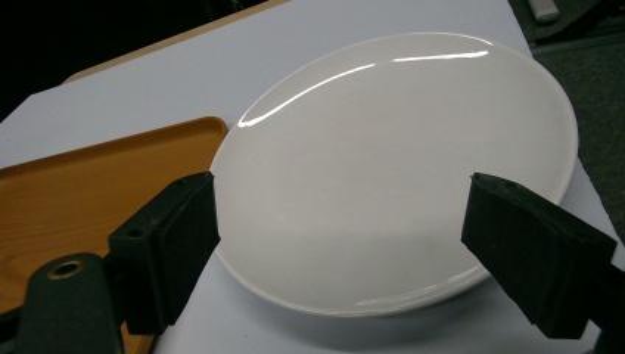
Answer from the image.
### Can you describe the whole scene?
Two dark gripper fingers reach in from the lower left and lower right, on either side of a glossy white plate. The plate is on a white tabletop, with part of a brown tray with rounded corners to its left. Beyond the table, the background is dark, with a dark green-grey floor on the right.

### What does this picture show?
A large, shiny white plate sits between two dark gripper fingers on a white table, next to a brown wooden-looking tray.

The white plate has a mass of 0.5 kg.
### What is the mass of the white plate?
The white plate has a mass of 0.5 kg.

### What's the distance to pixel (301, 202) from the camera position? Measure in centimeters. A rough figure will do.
19cm

